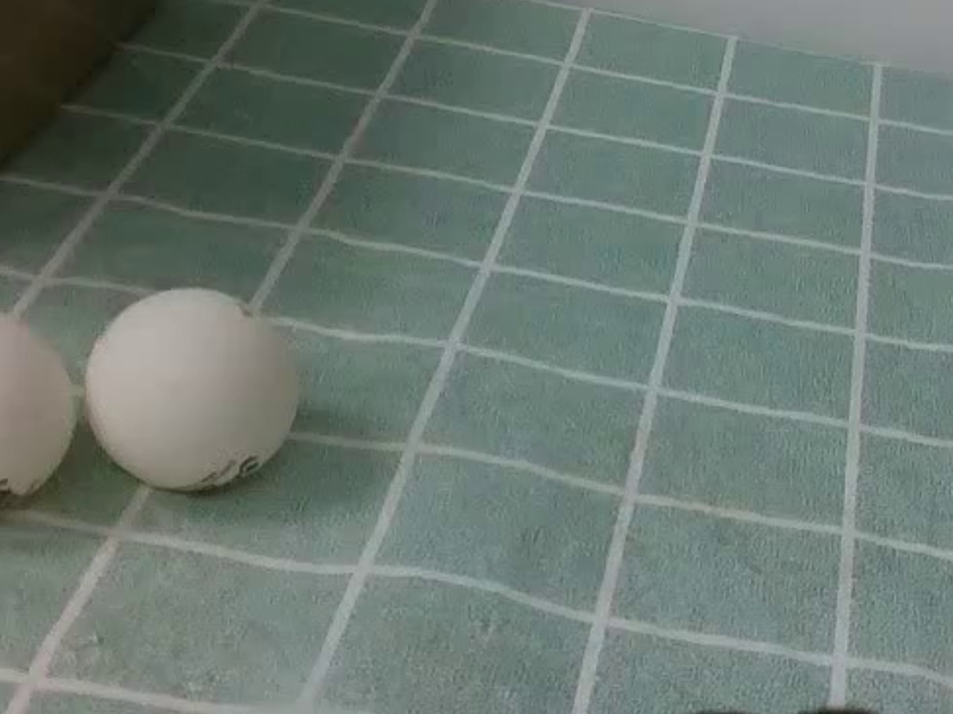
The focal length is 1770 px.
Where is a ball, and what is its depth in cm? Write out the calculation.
Pixel: (195, 389)
Edges: (85, 389), (299, 389)
Span in pixels = 299 - 85 = 214 px
Physical span ≈ 4.0 cm
Distance = focal length · physical span / span in pixels = 1770 · 4.0 / 214 = 33.1 cm
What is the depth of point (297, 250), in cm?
44.1
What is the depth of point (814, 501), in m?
0.390
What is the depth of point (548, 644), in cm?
34.1
